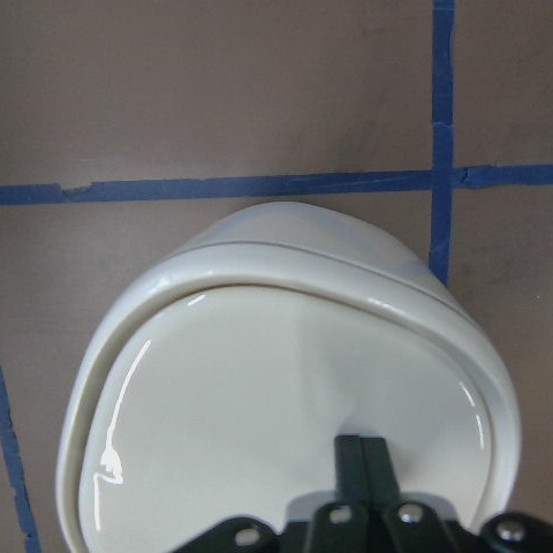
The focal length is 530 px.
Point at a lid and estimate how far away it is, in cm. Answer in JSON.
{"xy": [229, 394], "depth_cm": 14.3}
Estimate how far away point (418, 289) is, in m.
0.145
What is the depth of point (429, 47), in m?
0.244
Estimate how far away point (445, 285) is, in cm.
27.7
